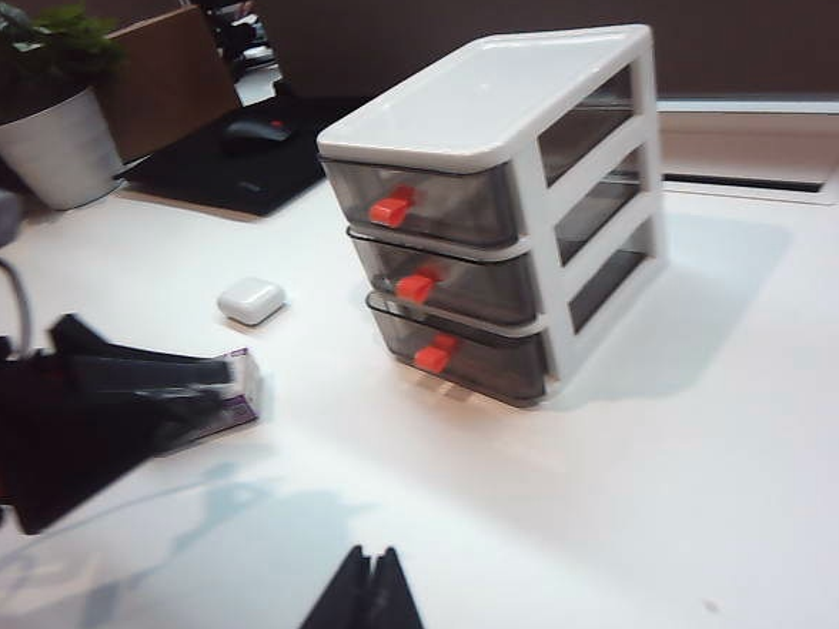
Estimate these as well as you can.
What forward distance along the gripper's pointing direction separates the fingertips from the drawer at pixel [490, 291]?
Approx. 9.3 inches.
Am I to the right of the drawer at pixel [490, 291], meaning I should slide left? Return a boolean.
False
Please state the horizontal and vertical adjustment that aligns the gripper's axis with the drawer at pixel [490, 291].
Right by 1.3 inches, down by 3.3 inches.
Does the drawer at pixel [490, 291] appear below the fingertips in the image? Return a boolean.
False.
